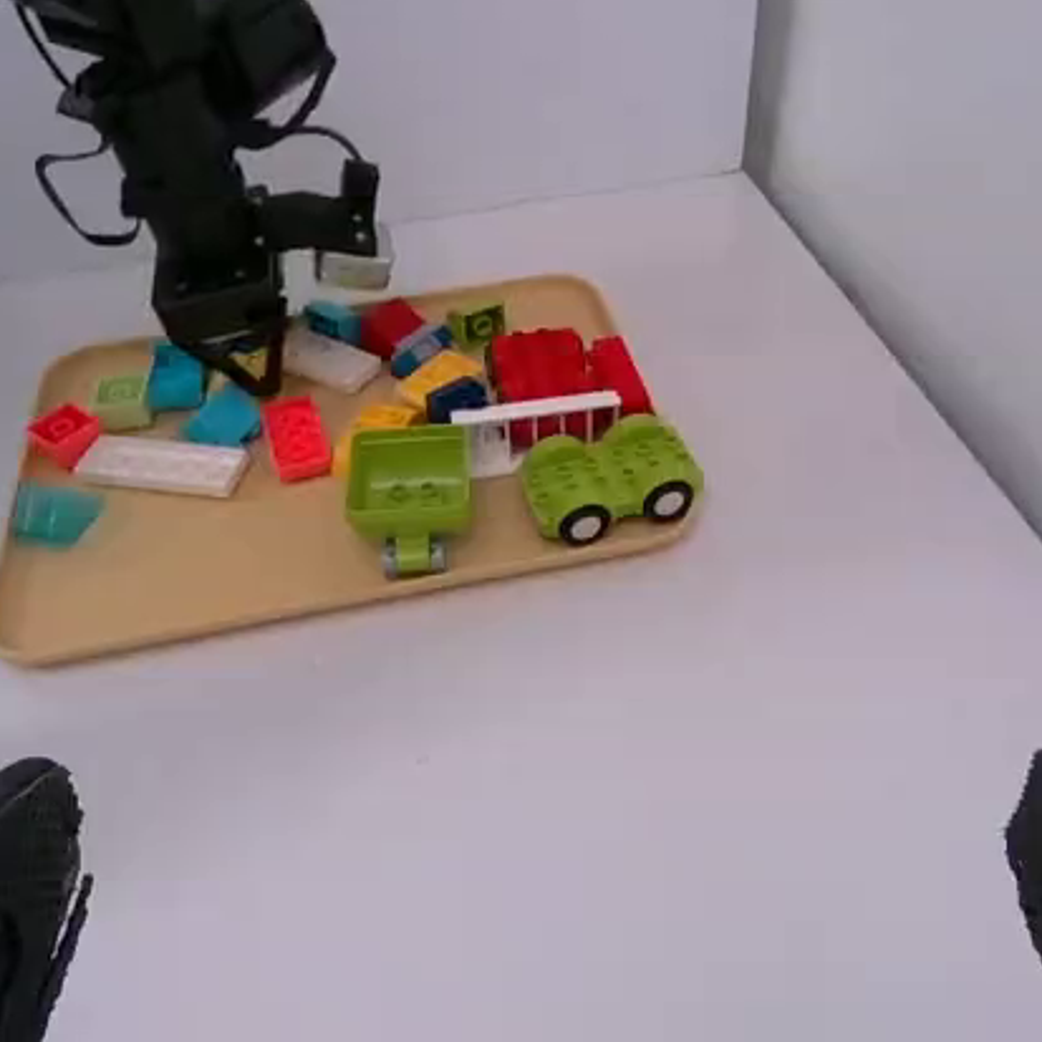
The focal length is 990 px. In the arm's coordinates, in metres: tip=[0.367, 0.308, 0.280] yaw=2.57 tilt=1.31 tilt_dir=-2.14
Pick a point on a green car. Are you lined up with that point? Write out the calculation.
Green car: pixel (639, 473)
Going straight down, the gripper lands: below the image
Error right in the image ~ 0.042 m
Error up in the image ~ 0.351 m
Image right, in the arm's axes = (cos(yaw), sin(yaw)) = (cos(2.57), sin(2.57)) = (-0.841, 0.541)
Image up, in the arm's axes = (-sin(yaw), cos(yaw)) = (-0.541, -0.841)
Move = error right * image right + error up * image up = 0.042 * (-0.841, 0.541) + 0.351 * (-0.541, -0.841) = (-0.225, -0.272) m
New position = tip + move = (0.367, 0.308) + (-0.225, -0.272) = (0.142, 0.036) m
Length of the move = sqrt((-0.225)**2 + (-0.272)**2) = 0.353 m
Lined up (within 0.02 m)? 0.353 >= 0.02, so no
